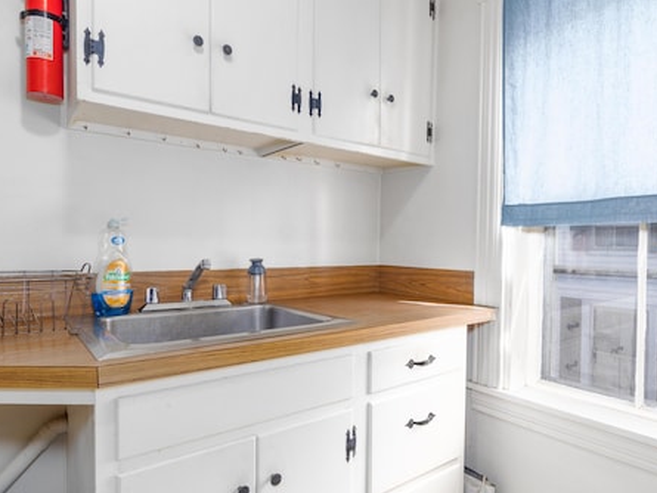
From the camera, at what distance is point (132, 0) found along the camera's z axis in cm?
144

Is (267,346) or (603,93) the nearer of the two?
(267,346)

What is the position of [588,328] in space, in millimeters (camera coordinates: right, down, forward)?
(951, 300, 1801)

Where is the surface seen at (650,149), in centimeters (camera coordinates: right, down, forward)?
(98, -29, 151)

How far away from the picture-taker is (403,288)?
230cm

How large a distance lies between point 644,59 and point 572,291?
31.9 inches

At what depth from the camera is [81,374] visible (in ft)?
3.44

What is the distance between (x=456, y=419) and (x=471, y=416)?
28cm

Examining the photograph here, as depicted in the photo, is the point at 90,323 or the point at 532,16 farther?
the point at 532,16

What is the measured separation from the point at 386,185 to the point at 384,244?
282 millimetres

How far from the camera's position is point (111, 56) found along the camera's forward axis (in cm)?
142

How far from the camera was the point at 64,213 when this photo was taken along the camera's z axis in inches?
63.6

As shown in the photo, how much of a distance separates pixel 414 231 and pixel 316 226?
0.44 meters

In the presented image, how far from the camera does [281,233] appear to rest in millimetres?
2081

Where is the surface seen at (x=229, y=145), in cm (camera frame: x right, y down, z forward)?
(-37, -38, 193)

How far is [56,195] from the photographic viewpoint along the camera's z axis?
1606mm

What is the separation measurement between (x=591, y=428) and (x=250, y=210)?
1.45 meters

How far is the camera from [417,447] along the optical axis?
1647mm

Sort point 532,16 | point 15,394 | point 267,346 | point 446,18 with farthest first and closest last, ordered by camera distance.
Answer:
point 446,18 → point 532,16 → point 267,346 → point 15,394

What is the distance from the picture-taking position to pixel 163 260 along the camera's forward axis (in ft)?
5.85

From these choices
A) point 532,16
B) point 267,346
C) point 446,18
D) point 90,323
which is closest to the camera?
point 267,346

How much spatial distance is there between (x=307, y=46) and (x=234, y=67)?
308 millimetres
